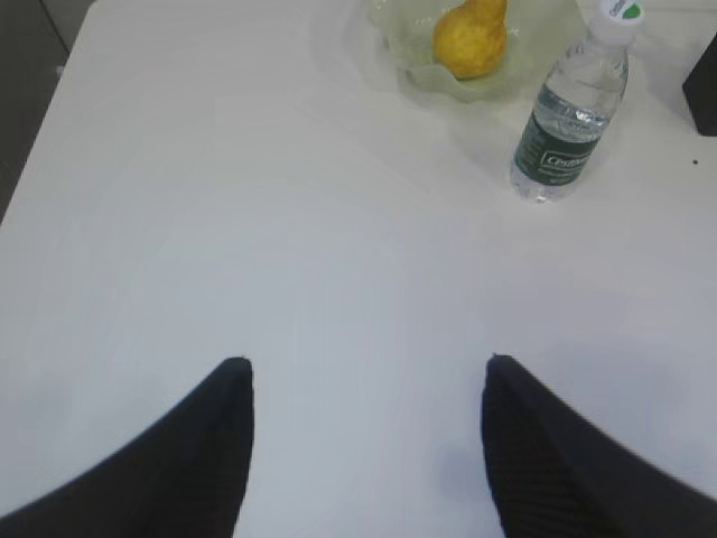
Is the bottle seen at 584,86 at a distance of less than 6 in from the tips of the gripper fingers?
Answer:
no
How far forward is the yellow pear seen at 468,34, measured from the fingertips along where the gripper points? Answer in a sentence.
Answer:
Projected onto the approach axis, the distance from the fingertips to the yellow pear seen at 468,34 comes to 41.9 cm.
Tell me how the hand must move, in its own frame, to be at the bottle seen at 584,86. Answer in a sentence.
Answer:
It's 14.6 cm right, 4.2 cm up and 28.3 cm forward in the gripper's frame.
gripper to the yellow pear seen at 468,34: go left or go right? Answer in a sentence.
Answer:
To grasp the yellow pear seen at 468,34, the jaws have to slide right.
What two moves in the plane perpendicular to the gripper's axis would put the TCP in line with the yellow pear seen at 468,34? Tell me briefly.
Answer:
Move 9.1 cm right and 7.5 cm up.
